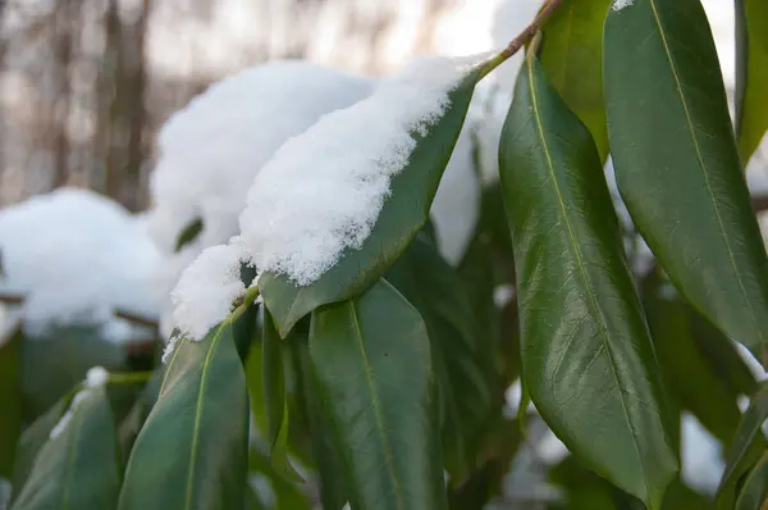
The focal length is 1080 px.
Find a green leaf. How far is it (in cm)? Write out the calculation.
Pixel: (580, 297)
Edges: (526, 63), (645, 501)
Span in pixels = sqrt((645 - 526)**2 + (501 - 63)**2) = 454 px
Physical span ~ 12.5 cm
Distance = focal length * physical span / span in pixels = 1080 * 12.5 / 454 = 29.7 cm
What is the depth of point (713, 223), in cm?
29.6
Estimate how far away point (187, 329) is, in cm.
32.6
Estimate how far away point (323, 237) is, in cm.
30.1
